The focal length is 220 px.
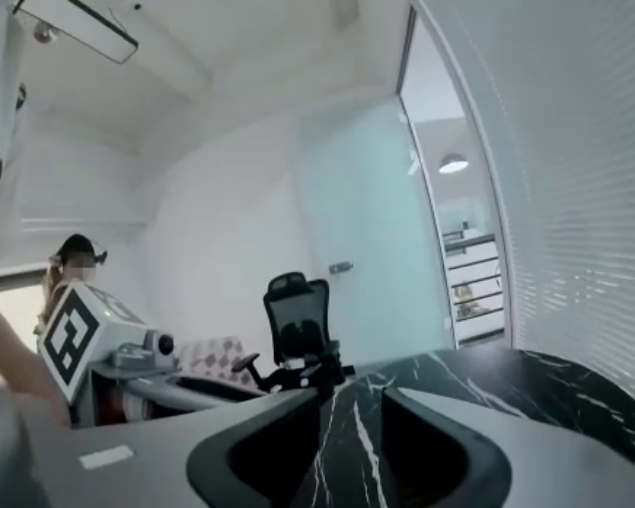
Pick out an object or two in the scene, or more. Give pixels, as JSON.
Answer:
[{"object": "cap", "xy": [75, 245]}]

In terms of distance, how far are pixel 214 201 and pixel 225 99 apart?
110.0cm

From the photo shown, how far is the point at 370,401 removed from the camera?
1.681 feet

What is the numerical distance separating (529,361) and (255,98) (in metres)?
2.705

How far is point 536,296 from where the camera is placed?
520 millimetres

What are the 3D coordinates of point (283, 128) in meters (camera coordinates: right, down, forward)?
(-0.332, -1.135, 1.910)

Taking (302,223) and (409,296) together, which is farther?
(302,223)

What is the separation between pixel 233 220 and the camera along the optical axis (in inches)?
79.02

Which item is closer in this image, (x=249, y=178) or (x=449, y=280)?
(x=449, y=280)

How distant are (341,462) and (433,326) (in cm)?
160.8

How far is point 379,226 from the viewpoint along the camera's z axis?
5.659 ft

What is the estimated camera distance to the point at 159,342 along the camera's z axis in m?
0.161

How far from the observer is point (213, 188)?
2.064 meters

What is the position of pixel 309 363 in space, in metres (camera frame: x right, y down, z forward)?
(-0.076, 0.788, 1.479)

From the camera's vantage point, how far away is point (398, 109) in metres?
1.690

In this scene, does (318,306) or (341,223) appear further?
(341,223)

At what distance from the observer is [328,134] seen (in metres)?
1.819

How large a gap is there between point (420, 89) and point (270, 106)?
1.344 m
